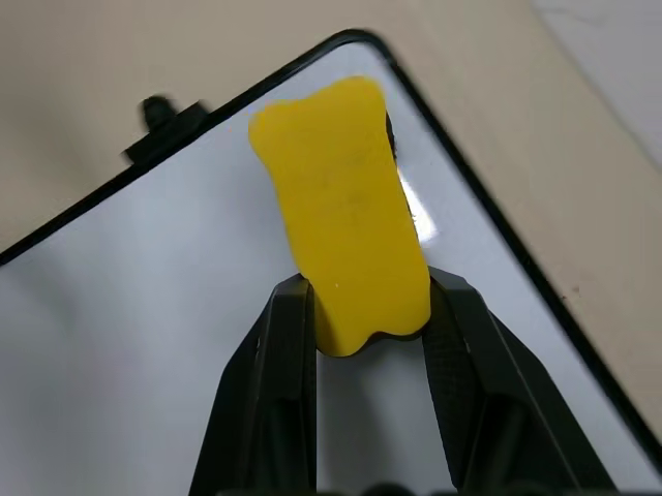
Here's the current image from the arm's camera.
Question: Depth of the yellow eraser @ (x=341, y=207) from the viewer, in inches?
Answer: approximately 3.6 in

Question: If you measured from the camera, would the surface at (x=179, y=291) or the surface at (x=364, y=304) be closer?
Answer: the surface at (x=364, y=304)

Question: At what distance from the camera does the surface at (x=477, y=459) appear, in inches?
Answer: approximately 2.6 in

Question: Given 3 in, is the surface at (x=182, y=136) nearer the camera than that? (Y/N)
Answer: N

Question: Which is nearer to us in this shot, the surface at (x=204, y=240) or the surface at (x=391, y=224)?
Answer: the surface at (x=391, y=224)

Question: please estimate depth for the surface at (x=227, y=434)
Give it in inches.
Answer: approximately 2.4 in

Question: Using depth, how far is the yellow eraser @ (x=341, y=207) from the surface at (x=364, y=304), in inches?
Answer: approximately 0.9 in

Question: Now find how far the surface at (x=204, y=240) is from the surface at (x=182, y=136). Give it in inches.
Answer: approximately 1.3 in

